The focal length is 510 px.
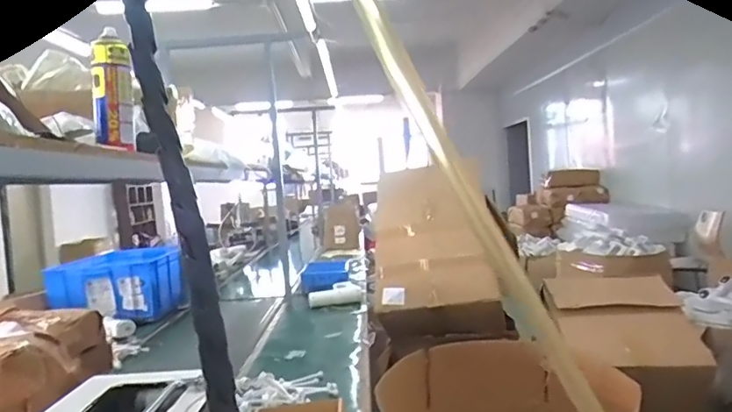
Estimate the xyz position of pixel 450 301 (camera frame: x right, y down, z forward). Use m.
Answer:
(0.302, 0.339, 1.824)

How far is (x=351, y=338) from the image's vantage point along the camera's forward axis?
5.444 feet

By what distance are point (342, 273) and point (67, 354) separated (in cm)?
122.8

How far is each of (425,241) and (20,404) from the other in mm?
1432

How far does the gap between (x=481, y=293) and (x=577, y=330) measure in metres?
0.38

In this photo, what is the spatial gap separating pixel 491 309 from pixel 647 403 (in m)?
0.66

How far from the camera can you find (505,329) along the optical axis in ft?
6.33

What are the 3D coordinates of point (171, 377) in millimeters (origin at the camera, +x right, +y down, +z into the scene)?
(-221, 195, 583)

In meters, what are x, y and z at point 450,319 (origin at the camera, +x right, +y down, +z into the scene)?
(0.317, 0.426, 1.920)

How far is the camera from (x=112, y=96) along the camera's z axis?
34.85 inches

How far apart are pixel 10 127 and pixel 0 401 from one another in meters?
0.72

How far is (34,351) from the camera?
106.1 centimetres

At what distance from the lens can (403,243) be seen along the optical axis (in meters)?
2.18

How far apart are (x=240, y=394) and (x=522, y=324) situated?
3.676ft

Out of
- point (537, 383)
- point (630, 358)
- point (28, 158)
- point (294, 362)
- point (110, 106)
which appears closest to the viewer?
point (28, 158)

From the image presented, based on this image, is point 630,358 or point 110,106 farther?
point 630,358

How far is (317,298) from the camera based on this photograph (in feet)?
6.57

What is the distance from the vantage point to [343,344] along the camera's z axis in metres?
1.65

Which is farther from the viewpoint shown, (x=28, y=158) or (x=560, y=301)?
(x=560, y=301)

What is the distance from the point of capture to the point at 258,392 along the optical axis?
1.16m

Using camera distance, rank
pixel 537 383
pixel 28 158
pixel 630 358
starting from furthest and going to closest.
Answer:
pixel 630 358 > pixel 537 383 > pixel 28 158

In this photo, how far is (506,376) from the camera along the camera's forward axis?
1734 mm

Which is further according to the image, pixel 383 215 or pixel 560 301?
pixel 383 215
